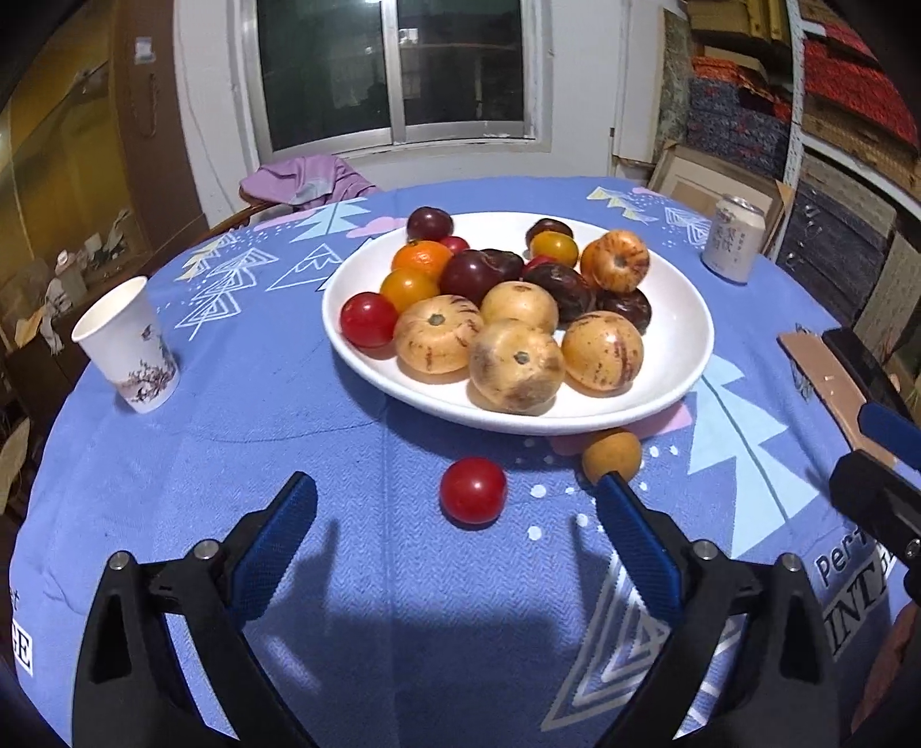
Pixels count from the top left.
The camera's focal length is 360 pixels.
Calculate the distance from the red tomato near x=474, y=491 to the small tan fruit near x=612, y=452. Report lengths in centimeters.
approximately 5.9 cm
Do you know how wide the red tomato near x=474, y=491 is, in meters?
approximately 0.027 m
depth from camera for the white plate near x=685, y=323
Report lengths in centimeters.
approximately 19.7 cm
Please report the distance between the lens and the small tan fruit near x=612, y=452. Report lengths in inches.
approximately 5.3 in
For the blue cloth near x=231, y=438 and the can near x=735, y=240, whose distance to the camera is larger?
the can
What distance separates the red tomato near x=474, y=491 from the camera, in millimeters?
approximately 129 mm
